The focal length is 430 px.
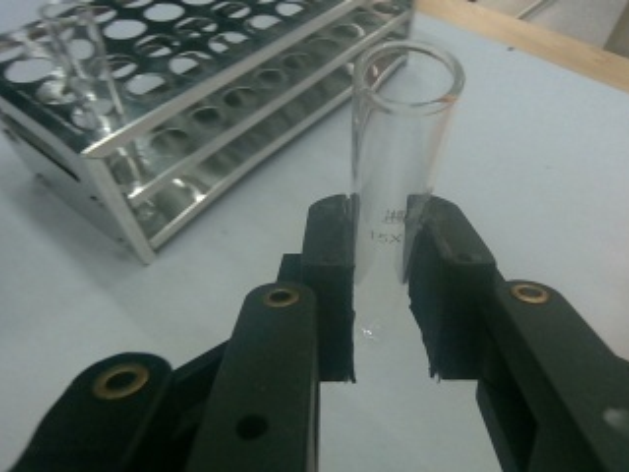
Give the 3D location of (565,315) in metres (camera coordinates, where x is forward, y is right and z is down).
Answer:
(0.065, 0.040, 0.013)

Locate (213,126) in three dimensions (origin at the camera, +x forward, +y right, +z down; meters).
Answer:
(0.213, -0.049, -0.053)

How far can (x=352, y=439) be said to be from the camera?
164mm

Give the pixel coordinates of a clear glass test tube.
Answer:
(401, 148)

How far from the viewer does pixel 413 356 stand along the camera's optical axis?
184 millimetres

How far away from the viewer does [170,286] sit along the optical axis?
21.0cm

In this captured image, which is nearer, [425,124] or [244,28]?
[425,124]

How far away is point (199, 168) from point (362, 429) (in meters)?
0.15

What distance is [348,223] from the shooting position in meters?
0.09

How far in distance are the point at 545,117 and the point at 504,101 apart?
1.21 inches

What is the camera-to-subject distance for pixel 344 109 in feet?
0.96

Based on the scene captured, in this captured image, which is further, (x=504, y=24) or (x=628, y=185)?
(x=504, y=24)

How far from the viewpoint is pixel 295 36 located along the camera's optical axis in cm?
21.6

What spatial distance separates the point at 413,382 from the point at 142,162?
0.15m

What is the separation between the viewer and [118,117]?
172 millimetres

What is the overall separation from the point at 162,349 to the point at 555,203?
22.1cm

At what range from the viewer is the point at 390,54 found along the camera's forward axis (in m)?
0.07

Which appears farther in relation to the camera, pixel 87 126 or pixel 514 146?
pixel 514 146
